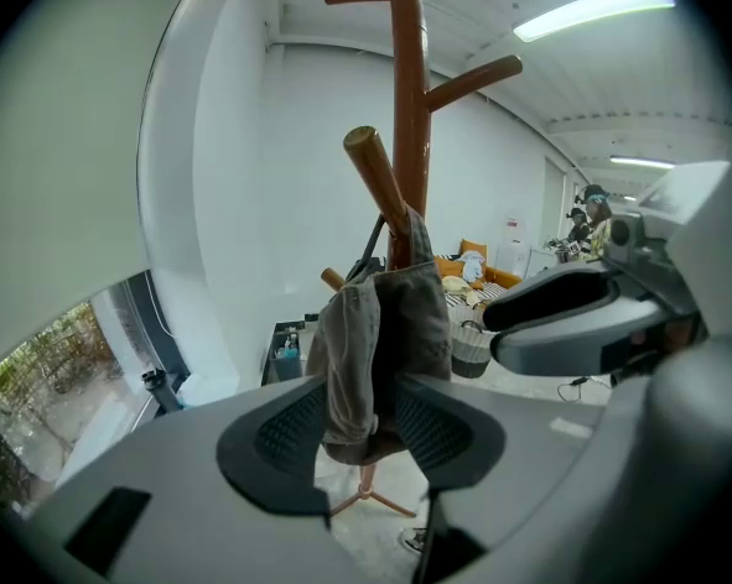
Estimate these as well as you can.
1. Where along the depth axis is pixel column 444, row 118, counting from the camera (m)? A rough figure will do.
1.5
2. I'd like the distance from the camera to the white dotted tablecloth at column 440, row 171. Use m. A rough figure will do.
white dotted tablecloth not visible
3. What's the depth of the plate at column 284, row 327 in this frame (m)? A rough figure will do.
not in view
